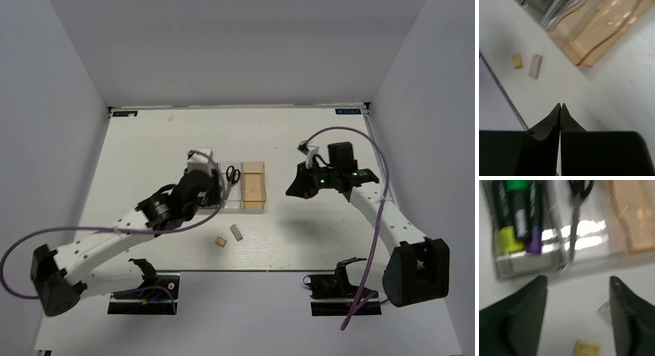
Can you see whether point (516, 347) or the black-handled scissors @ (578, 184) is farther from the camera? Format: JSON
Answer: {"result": "black-handled scissors @ (578, 184)"}
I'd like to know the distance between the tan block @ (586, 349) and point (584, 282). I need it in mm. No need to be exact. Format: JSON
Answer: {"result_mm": 94}
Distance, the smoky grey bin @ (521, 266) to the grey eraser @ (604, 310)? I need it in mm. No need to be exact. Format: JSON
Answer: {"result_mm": 135}
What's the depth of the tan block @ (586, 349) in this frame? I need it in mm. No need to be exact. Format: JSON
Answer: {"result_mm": 316}
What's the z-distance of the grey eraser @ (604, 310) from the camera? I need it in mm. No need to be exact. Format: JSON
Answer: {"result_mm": 326}
